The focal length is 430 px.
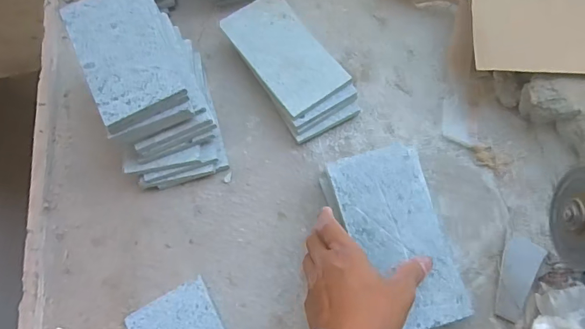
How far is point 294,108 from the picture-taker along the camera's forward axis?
1.863 feet

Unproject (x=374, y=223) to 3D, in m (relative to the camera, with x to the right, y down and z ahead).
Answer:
(0.091, 0.065, 0.477)

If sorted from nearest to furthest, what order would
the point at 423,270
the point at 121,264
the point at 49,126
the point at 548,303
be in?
the point at 423,270 < the point at 548,303 < the point at 121,264 < the point at 49,126

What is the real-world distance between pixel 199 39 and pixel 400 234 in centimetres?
44.0

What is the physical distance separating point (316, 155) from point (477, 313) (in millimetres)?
274

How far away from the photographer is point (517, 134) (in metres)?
0.562

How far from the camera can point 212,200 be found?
580 mm

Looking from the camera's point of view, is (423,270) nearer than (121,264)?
Yes

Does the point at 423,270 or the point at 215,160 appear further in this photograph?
the point at 215,160

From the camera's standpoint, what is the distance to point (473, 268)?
0.517m

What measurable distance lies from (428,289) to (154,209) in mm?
362

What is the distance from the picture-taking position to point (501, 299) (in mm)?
498

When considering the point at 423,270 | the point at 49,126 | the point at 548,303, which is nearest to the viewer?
the point at 423,270

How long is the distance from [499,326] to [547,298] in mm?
62

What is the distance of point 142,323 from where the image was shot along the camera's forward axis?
51.9 cm

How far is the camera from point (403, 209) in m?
0.479

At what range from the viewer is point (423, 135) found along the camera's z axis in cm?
58.6

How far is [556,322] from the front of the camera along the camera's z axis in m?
0.468

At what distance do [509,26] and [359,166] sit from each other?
27.0 cm

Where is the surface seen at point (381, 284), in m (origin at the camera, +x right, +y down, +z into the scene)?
(0.079, 0.104, 0.379)

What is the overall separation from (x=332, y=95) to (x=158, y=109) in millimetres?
225

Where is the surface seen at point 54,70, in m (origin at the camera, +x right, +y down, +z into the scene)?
(-0.371, -0.148, 0.674)
